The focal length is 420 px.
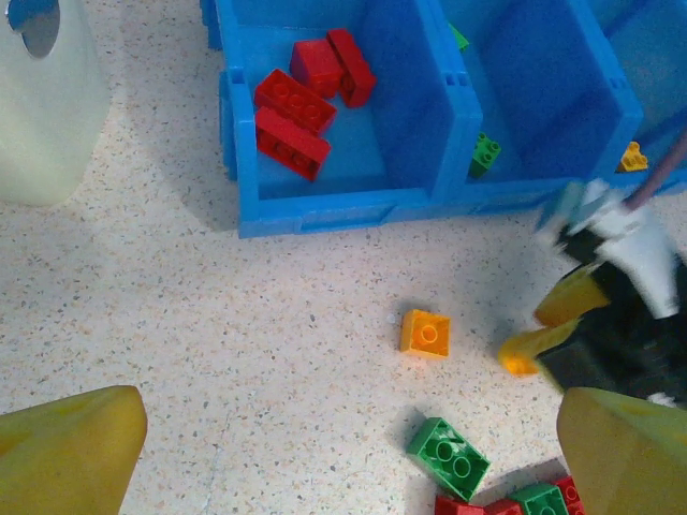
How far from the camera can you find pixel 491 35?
1.428 feet

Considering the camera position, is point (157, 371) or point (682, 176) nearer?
point (157, 371)

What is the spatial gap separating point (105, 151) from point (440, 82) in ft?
0.838

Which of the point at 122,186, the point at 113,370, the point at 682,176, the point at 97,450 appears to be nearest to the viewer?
the point at 97,450

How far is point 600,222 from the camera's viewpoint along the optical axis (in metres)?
0.221

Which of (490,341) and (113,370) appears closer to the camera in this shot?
(113,370)

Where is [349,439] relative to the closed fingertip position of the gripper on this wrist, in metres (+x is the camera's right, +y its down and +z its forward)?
(0.003, 0.095, 0.201)

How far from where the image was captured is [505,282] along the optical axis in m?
0.374

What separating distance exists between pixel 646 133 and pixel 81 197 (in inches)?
21.90

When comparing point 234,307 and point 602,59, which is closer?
point 234,307

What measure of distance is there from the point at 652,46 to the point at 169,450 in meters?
0.582

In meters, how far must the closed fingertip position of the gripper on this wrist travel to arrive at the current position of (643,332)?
0.201

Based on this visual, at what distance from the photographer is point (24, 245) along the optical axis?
28.2 cm

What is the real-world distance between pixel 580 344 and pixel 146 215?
304 millimetres

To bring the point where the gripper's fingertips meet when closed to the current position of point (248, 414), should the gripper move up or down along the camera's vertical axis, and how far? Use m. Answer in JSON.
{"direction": "down", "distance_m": 0.073}

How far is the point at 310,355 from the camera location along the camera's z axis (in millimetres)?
307

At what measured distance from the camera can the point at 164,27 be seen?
37.2 centimetres

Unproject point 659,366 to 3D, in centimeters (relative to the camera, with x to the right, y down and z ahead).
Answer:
(16.5, 5.7, 21.6)

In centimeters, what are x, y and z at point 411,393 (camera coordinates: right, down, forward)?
(5.2, 10.4, 31.7)

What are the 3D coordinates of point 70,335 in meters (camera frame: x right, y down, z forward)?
(-0.179, 0.051, 0.271)

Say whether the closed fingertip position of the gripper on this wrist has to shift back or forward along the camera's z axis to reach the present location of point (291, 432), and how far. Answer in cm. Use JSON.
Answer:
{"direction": "forward", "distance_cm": 19.3}

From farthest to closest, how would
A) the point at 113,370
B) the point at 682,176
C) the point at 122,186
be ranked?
the point at 682,176, the point at 122,186, the point at 113,370

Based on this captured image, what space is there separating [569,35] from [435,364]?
30.3cm

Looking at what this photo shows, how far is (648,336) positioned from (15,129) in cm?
35.5

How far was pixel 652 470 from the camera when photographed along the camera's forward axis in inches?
2.59

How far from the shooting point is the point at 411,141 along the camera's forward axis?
0.334 m

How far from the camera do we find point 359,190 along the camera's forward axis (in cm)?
36.2
